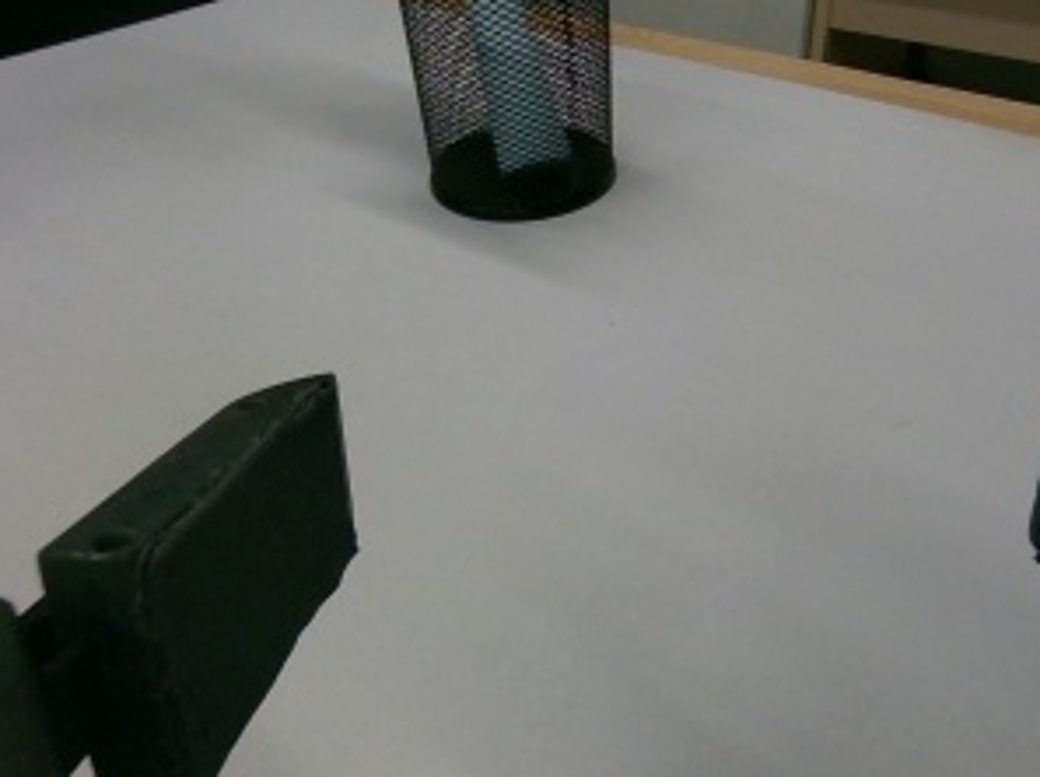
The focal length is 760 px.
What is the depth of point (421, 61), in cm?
29.1
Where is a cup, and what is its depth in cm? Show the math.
Pixel: (520, 78)
Edges: (414, 78), (611, 78)
Size in pixels = 611 - 414 = 197 px
Physical size ≈ 7.7 cm
Distance = focal length * physical size / size in pixels = 760 * 7.7 / 197 = 29.7 cm
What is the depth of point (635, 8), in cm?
161.1
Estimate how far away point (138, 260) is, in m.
0.299
